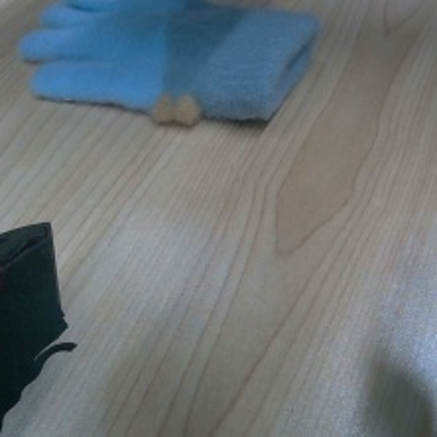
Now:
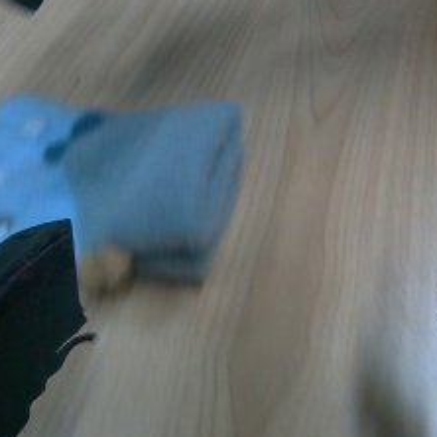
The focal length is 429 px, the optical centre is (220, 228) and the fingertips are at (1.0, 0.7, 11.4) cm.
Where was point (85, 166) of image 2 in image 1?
[181, 34]
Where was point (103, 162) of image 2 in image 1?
[196, 36]
